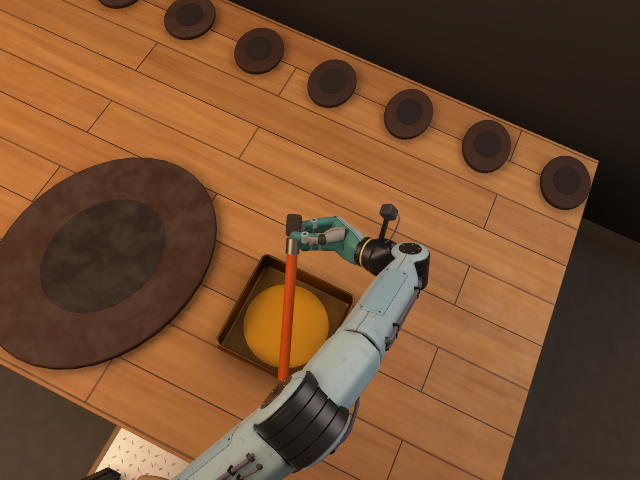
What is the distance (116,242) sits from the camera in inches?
49.72

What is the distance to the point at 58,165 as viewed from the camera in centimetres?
135.2

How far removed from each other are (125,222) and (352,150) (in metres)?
0.589

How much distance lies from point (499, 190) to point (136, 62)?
3.344 ft

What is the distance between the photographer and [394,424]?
3.883ft

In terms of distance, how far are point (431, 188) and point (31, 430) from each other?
4.944 ft

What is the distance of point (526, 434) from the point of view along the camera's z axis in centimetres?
195.7

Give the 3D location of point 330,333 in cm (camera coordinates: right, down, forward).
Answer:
(2.4, 20.9, 124.2)

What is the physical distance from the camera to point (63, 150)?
1368 millimetres

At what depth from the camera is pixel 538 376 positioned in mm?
2041

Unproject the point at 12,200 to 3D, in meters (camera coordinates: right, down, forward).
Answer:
(-0.725, -0.093, 1.306)

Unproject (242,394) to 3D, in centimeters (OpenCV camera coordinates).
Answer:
(-16.5, 32.9, 118.1)

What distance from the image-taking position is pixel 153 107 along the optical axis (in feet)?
4.719

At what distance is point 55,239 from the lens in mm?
1253

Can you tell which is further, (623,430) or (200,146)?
(623,430)

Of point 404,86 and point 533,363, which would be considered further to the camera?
point 404,86

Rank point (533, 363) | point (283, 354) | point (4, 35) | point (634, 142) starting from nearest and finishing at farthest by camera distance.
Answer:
point (283, 354)
point (533, 363)
point (4, 35)
point (634, 142)

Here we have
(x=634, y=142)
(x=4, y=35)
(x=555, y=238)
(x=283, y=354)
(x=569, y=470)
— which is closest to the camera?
(x=283, y=354)

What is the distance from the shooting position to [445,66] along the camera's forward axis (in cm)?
174.9

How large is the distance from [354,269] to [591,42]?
87.5 centimetres

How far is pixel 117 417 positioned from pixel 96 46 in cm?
97.5

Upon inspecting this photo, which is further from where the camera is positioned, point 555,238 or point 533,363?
point 555,238

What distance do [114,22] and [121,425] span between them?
107.2 cm
